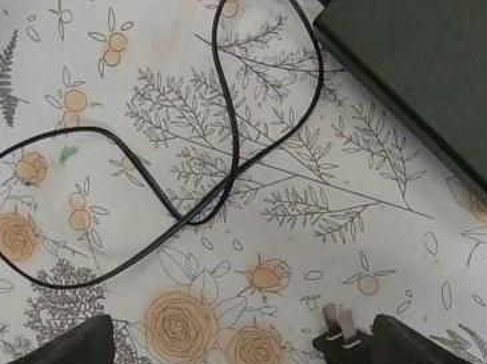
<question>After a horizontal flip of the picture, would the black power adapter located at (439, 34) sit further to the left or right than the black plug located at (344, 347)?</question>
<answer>left</answer>
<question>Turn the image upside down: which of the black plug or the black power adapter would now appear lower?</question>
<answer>the black power adapter</answer>
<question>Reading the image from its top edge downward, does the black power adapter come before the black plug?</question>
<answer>yes</answer>
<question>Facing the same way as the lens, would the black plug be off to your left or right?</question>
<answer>right</answer>
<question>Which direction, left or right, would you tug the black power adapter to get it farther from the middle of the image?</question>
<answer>right</answer>
